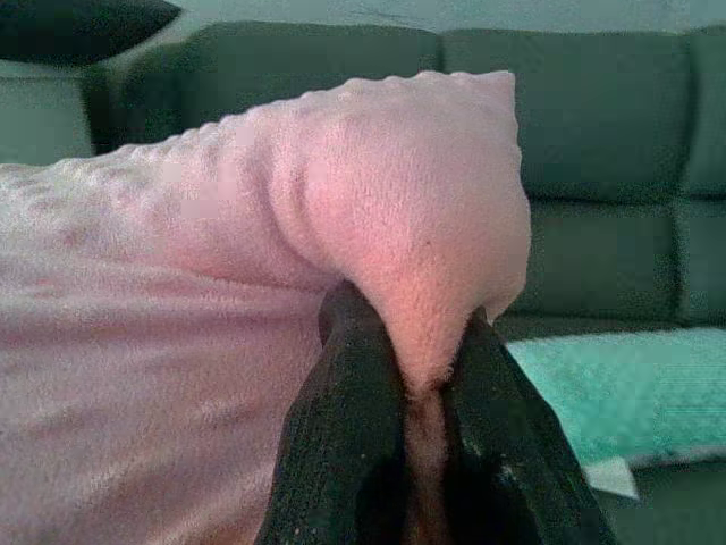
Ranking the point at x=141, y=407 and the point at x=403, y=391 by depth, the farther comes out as the point at x=141, y=407.
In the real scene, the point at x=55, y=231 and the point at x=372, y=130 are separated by 0.099 meters, point to point.
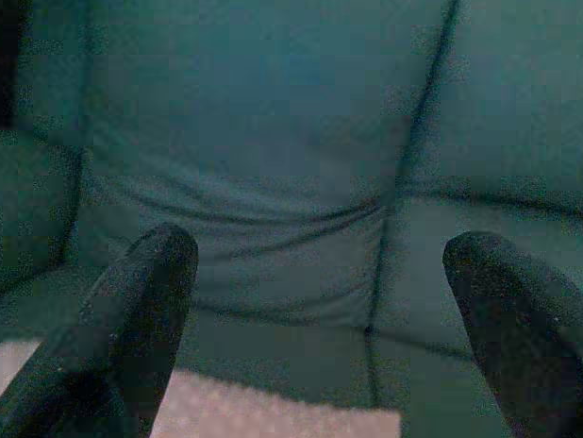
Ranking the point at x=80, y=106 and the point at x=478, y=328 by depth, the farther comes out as the point at x=80, y=106.
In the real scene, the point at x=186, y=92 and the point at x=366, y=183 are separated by 0.272 meters, point to point.
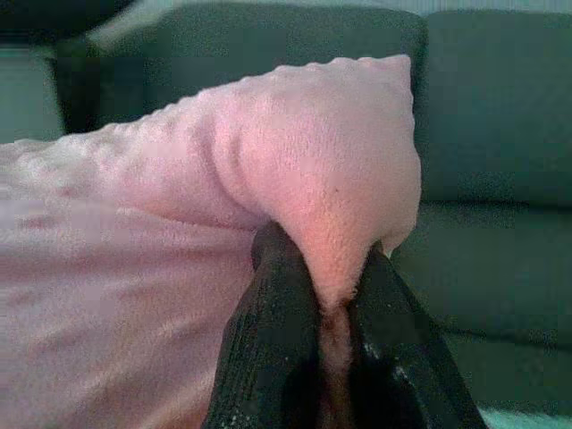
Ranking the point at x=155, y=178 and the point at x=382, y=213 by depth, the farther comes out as the point at x=155, y=178.
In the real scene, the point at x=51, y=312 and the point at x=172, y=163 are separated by 0.051 meters, point to point.
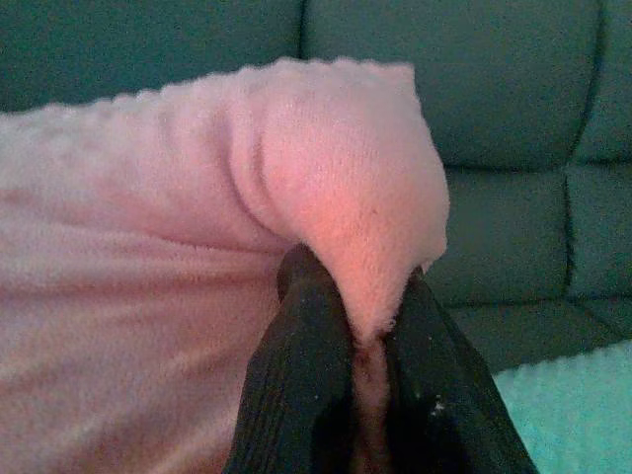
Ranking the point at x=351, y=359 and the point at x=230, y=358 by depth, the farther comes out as the point at x=230, y=358.
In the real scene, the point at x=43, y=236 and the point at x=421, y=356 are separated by 0.098 meters, point to point.
